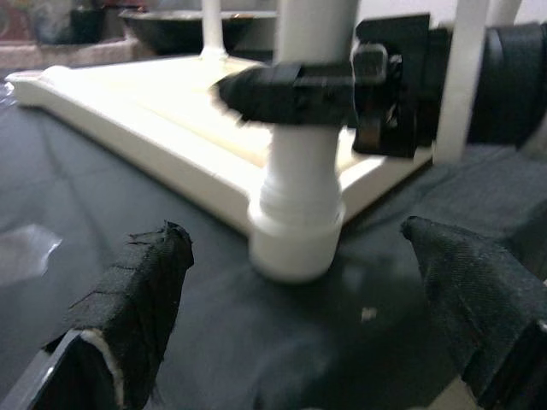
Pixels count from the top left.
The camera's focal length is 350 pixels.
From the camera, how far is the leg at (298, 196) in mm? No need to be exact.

182 mm from the camera.

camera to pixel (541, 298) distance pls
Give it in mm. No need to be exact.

I'd say 62 mm.

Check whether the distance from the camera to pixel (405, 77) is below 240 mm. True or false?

true

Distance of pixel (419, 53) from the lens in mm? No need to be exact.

Maybe 127 mm.

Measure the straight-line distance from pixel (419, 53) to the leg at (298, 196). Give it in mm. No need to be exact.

Looks like 86 mm.

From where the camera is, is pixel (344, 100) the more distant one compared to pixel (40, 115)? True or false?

false

